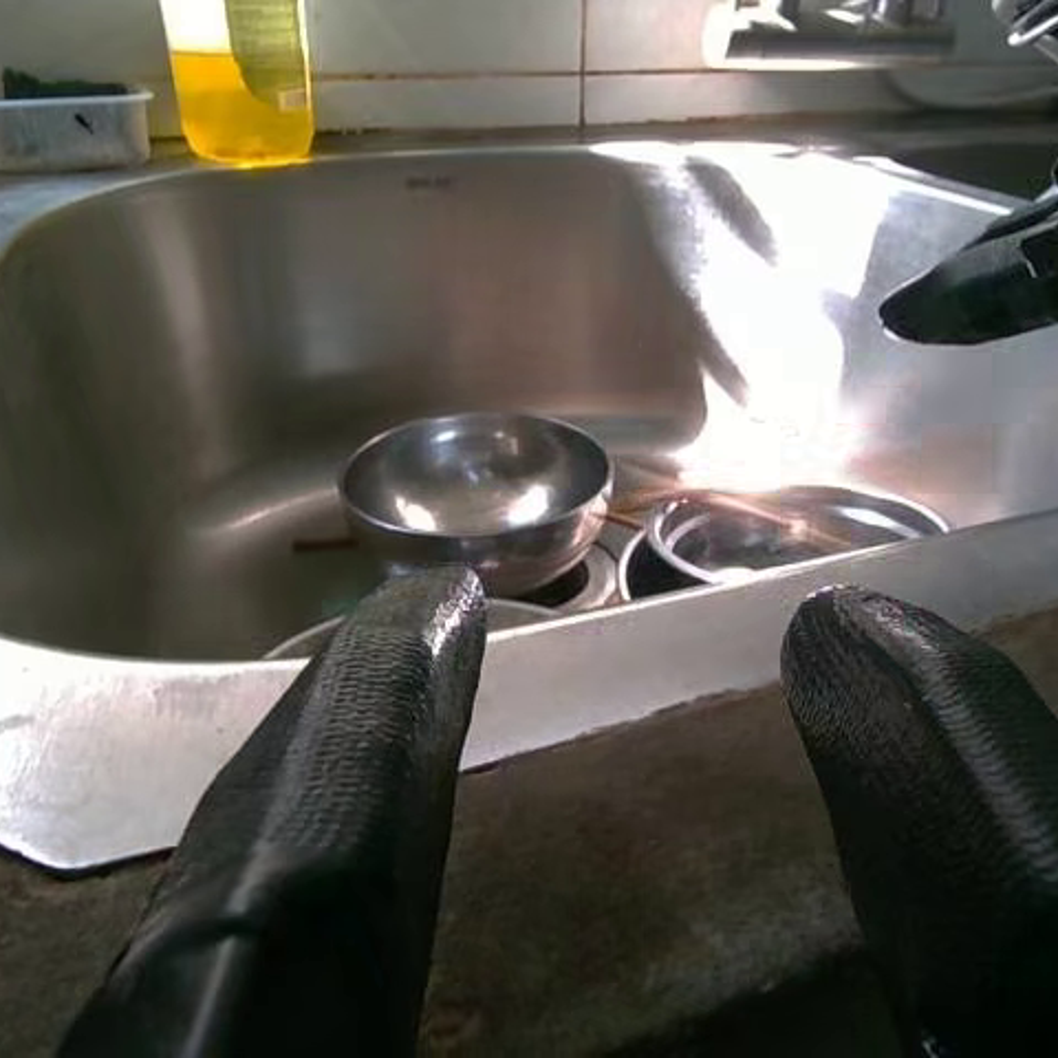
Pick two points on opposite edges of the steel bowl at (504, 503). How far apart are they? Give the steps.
Physical size ≈ 14.6 cm
Edges: (343, 471), (603, 523)
Apparent size = √((603 - 343)² + (523 - 471)²) = 265 px
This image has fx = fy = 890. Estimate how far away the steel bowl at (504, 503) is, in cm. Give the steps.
Distance = focal length · physical size / apparent size = 890 · 14.6 / 265 = 49.0 cm
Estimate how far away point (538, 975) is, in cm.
9.3
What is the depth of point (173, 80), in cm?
50.4
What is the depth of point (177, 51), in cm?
46.1
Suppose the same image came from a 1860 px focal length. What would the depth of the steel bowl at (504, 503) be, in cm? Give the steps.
Distance = focal length · physical size / apparent size = 1860 · 14.6 / 265 = 102.5 cm
